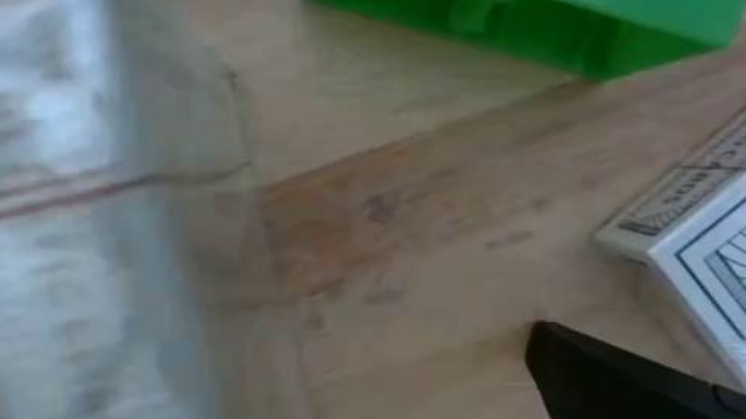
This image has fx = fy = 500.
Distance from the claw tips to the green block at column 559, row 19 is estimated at 7 centimetres.
